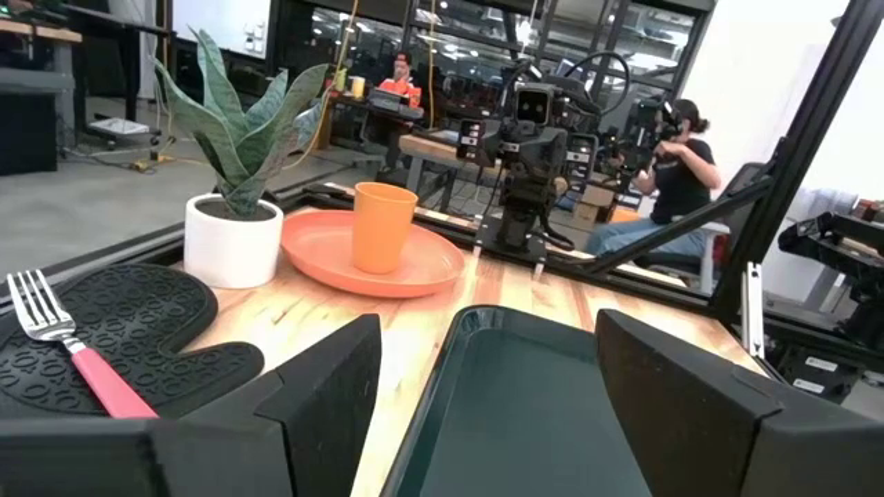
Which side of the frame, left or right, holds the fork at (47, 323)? left
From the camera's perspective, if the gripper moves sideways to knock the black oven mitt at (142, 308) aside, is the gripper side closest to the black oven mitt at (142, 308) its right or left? left
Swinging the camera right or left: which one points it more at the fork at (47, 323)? left
